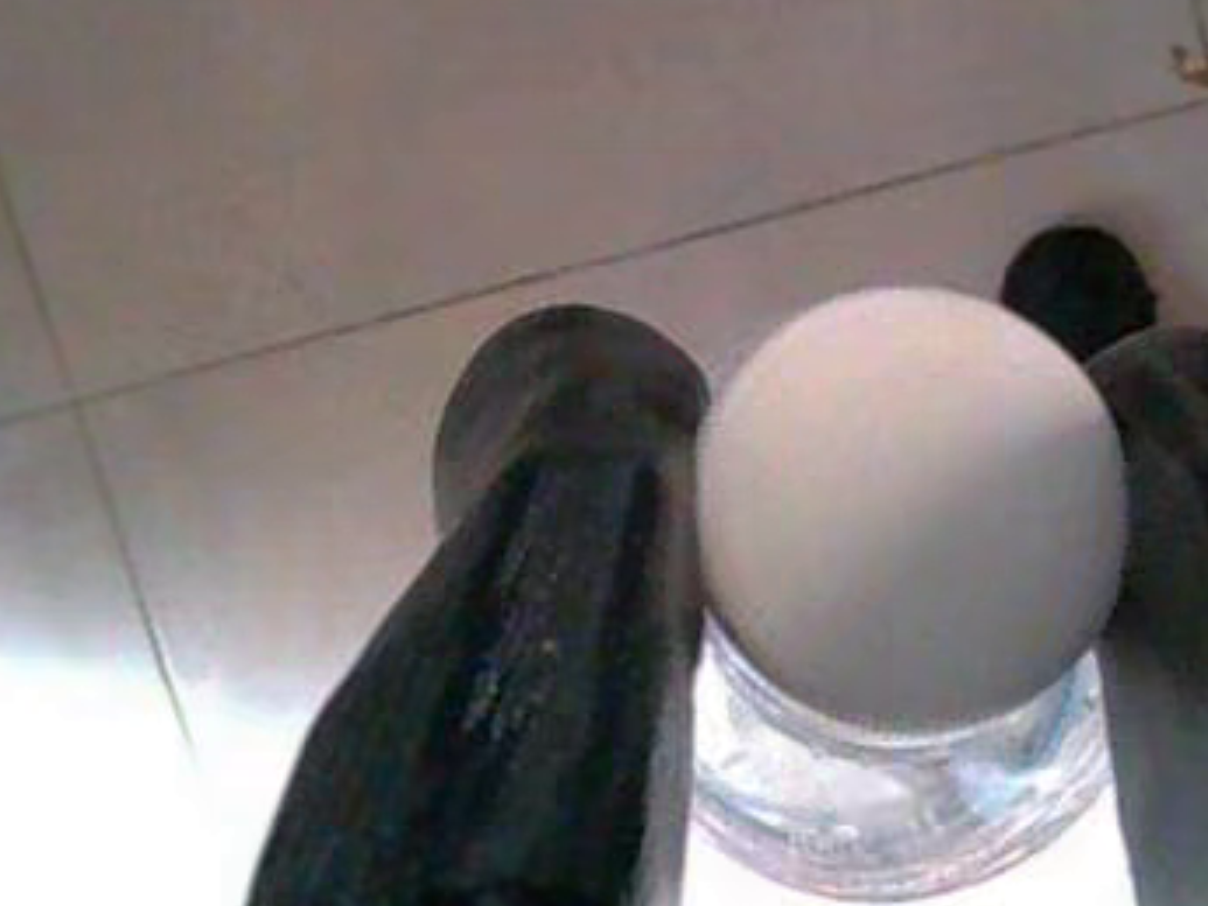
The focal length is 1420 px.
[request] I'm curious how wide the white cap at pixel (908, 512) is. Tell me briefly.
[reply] The physical width of the white cap at pixel (908, 512) comes out to 2.5 centimeters.
